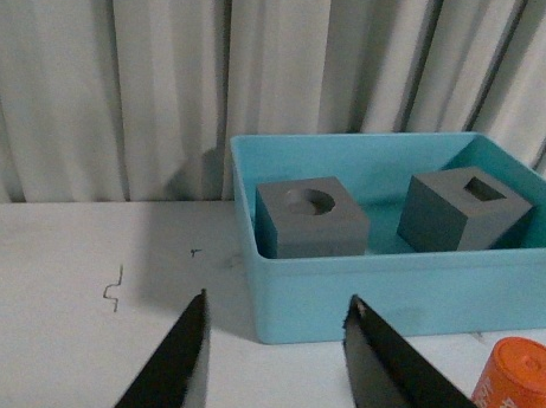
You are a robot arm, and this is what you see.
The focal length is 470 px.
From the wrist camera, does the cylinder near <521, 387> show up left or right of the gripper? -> right
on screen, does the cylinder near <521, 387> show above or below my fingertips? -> below
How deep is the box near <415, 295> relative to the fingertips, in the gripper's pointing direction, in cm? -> about 22.9 centimetres
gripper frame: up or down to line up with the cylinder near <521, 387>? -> down
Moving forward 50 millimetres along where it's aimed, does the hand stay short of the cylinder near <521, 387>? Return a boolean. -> true
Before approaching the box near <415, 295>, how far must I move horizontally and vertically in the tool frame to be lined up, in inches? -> 6.0 inches to the right / 7.9 inches down
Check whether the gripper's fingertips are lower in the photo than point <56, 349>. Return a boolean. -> false
